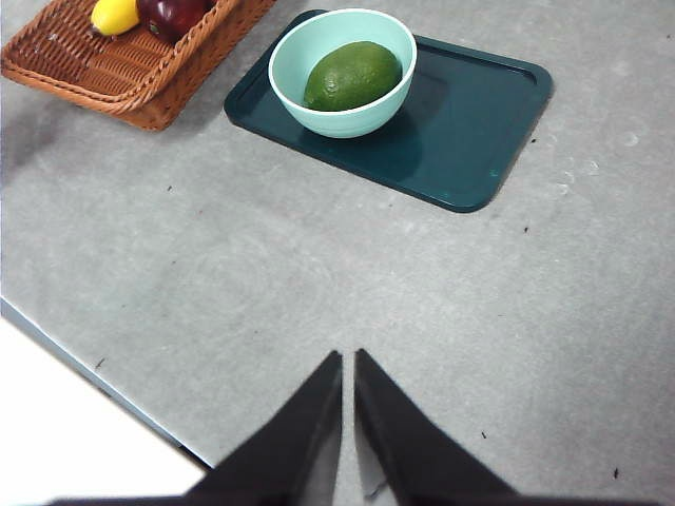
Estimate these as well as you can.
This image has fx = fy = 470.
Prompt: Which is farther out, the spot at pixel (360, 440) or the tray at (475, 137)?
Response: The tray at (475, 137).

Prompt: Estimate the camera's range to the spot at pixel (571, 317).
Response: The depth is 31.9cm.

Prompt: Tell me if the bowl at (288, 93) is nearer to the camera than 98cm. Return a boolean.
Response: true

